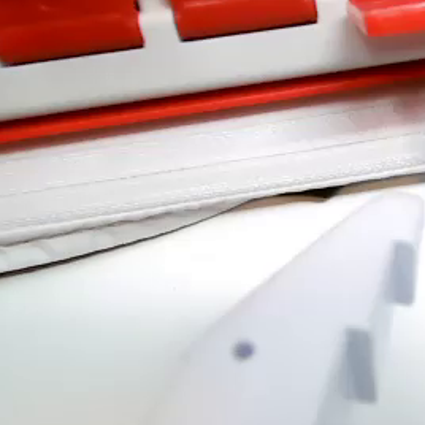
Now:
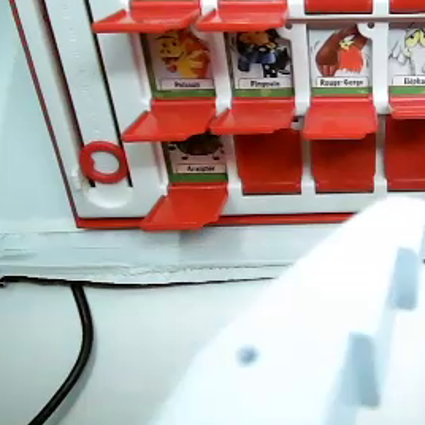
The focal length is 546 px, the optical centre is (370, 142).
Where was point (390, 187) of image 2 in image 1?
[184, 26]
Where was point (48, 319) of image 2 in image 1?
out of view
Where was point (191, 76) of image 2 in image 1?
out of view
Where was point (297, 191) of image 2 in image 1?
out of view
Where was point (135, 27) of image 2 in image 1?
out of view
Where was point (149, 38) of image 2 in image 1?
out of view
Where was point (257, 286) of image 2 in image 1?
out of view
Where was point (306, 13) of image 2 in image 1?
out of view
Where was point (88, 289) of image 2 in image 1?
out of view
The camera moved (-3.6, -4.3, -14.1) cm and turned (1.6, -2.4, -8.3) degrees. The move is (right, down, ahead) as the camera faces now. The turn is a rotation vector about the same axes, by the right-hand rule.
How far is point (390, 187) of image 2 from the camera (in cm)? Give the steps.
Same point in image 1: (184, 26)
Lens distortion: small
Corrected for the turn = (184, 26) rotated by (-1.6, 2.4, 8.3) degrees = (227, 20)
Disparity in y = 20 − 187 = -167 px
Pixels from centre = 20 − 142 = -122 px
Depth = (focal length × move down − pixels from centre × move ahead) / disparity = (546 × (-4.3) − (-122) × (-14.1)) / (-167) = (-2347.8 − 1720.2) / (-167) = -4068 / (-167) = 24.4 cm
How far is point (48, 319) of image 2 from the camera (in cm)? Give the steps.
Same point in image 1: out of view, so can't triangulate
Estimated depth ≈ 25.4 cm
